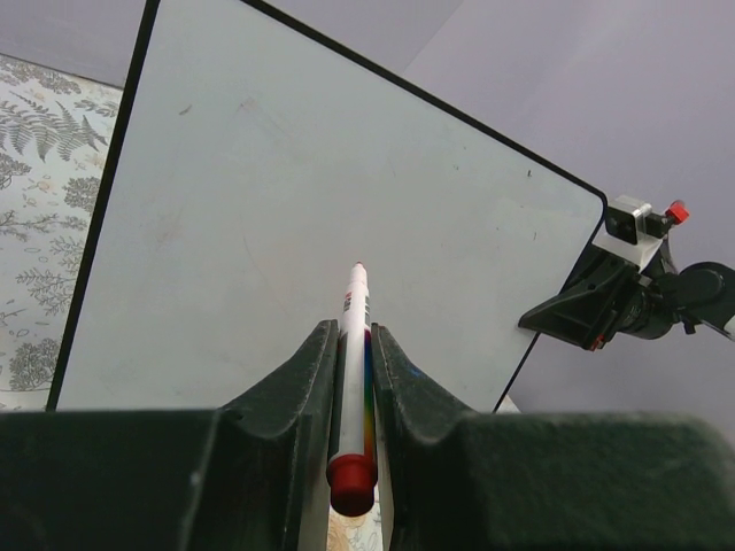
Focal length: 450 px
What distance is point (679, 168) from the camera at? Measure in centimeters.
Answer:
That's 65.8 cm.
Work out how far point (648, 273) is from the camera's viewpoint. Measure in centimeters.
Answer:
Point (648, 273) sits about 48.7 cm away.
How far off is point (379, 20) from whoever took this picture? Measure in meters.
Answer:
Around 0.768 m.
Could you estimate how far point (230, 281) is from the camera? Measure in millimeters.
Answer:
Point (230, 281) sits about 291 mm away.
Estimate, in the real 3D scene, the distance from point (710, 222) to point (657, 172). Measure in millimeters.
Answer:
Roughly 101 mm in a straight line.
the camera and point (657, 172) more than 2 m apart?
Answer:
no
